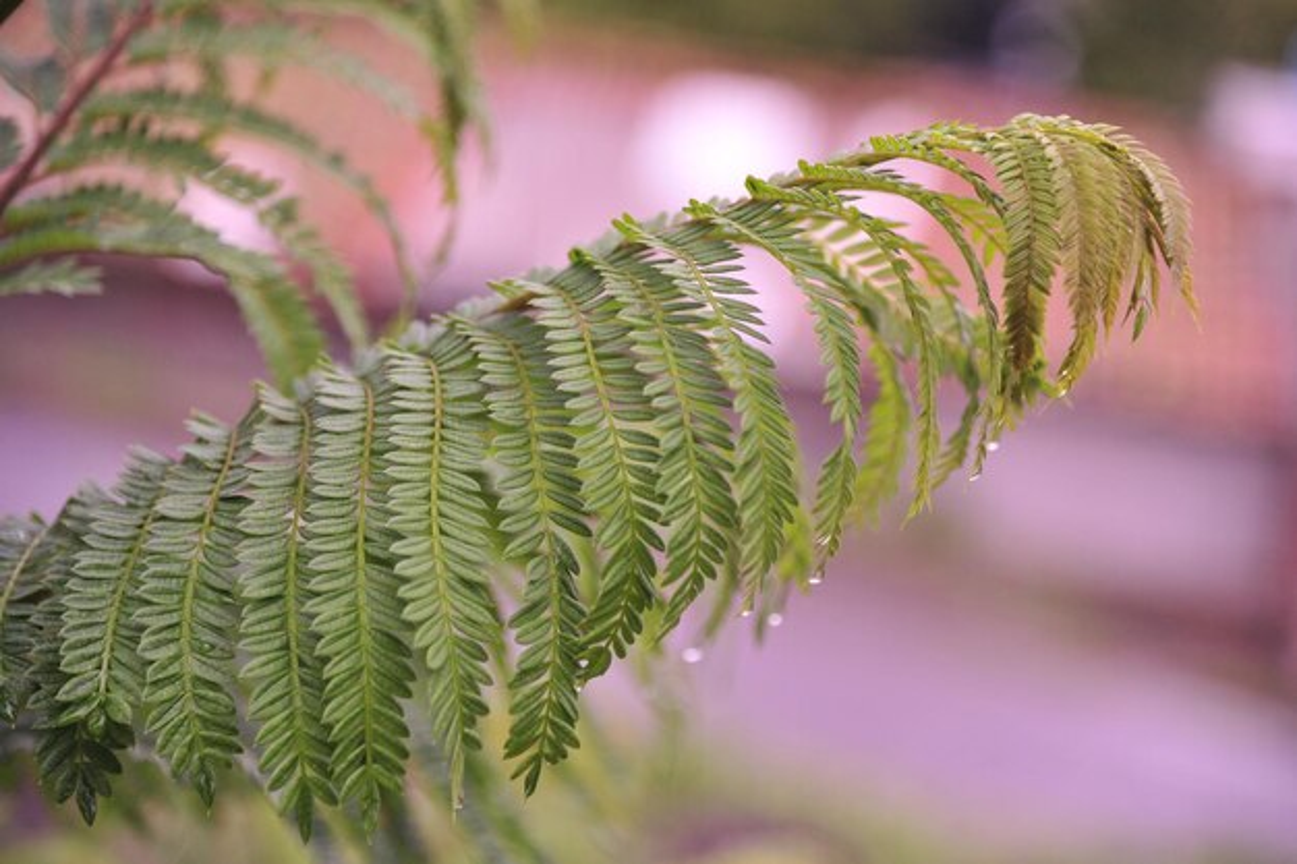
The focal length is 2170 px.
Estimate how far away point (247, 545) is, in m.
0.379
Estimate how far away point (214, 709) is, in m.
0.371
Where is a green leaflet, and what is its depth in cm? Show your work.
Position in the image: (537, 539)
Opposite edges: (521, 320), (533, 788)
Size in the image = sqrt((533 - 521)^2 + (788 - 320)^2) = 468 px
Actual size ≈ 8.0 cm
Depth = focal length * actual size / size in the image = 2170 * 8.0 / 468 = 37.1 cm
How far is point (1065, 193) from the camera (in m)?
0.363
